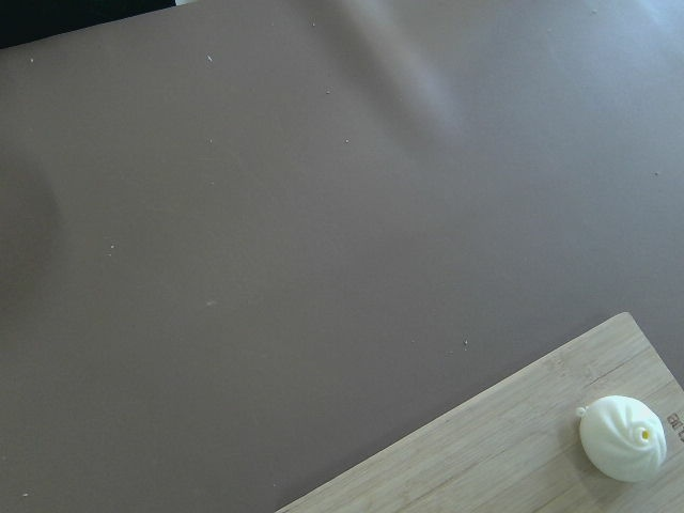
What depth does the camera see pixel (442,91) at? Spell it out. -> fifty centimetres
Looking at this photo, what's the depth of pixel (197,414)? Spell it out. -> thirty-seven centimetres
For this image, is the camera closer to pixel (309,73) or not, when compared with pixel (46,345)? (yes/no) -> no
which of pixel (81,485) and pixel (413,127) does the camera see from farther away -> pixel (413,127)
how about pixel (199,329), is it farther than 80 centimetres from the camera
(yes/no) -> no
